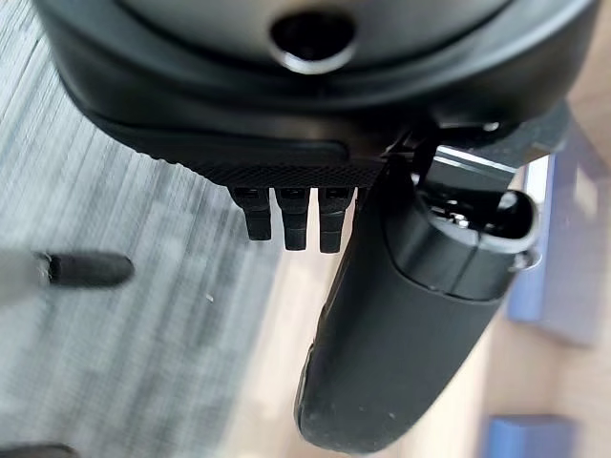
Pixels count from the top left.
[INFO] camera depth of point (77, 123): 52 cm.
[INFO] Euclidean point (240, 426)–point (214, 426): 6 cm.
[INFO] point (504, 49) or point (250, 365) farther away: Point (250, 365).
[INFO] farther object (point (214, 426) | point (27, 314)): Point (214, 426).
